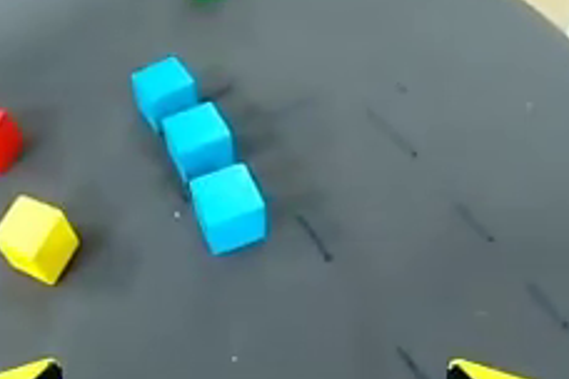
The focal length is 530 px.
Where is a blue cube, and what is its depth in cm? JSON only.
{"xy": [233, 215], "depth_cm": 25.2}
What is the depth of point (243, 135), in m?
0.321
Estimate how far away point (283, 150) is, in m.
0.313
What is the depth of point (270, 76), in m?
0.352
